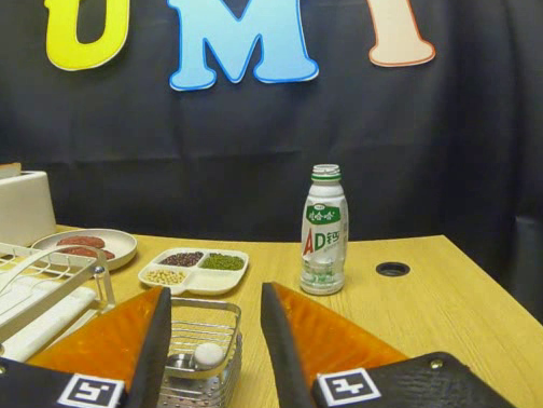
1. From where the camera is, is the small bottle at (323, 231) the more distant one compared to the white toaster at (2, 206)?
no
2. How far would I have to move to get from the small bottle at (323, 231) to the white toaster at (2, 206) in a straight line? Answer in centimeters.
53.5 centimeters
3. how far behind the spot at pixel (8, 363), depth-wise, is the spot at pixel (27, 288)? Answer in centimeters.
31.7 centimeters
